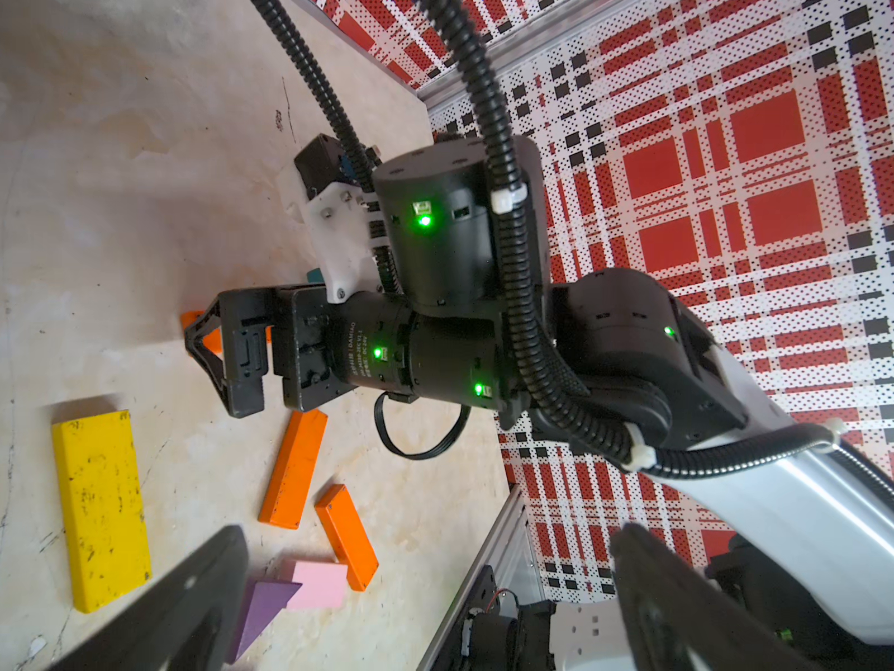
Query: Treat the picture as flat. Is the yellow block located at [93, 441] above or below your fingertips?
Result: above
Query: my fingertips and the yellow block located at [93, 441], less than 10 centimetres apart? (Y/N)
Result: N
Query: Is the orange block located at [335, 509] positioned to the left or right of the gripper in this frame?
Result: left
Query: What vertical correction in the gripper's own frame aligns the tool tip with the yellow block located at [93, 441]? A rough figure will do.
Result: 5 centimetres down
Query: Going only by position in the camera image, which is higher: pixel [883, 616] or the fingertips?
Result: the fingertips
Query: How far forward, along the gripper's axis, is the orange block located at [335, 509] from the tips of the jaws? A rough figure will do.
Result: about 17 centimetres
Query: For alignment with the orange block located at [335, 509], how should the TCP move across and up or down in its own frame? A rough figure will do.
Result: 8 centimetres left, 19 centimetres down
